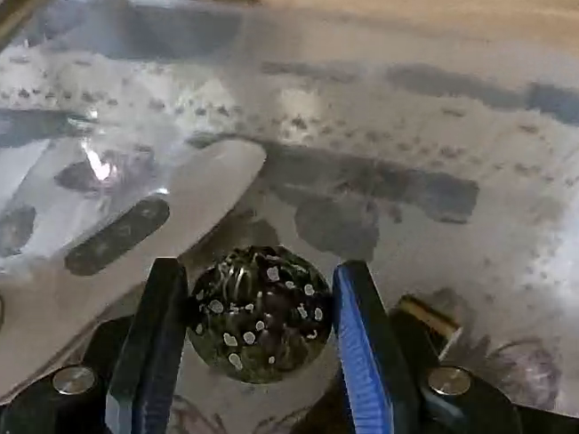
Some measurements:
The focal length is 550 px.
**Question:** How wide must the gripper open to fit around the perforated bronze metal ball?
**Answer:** 0.027 m.

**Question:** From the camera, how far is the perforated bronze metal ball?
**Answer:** 0.102 m.

